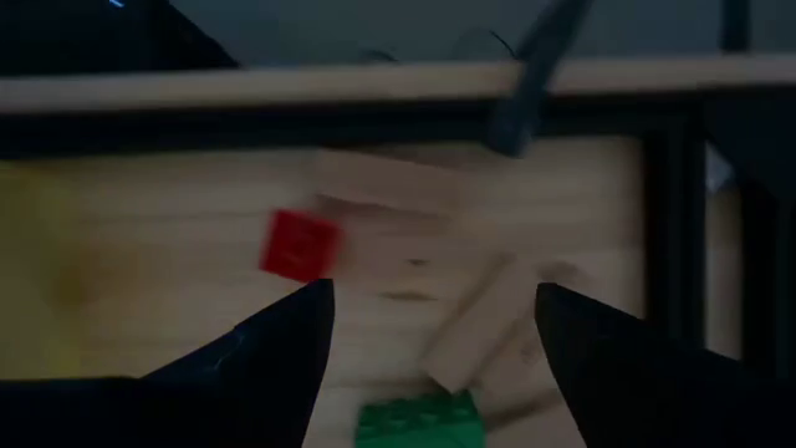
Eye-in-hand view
- Fingertips to the green brick at <419, 418>: how far, in m?
= 0.119
- In which lateral direction, left or right, does the small red brick at <296, 244> sit relative to the gripper?
= left
- How far should I advance the hand so its fingertips are level with the small red brick at <296, 244>, in m?
= 0.085
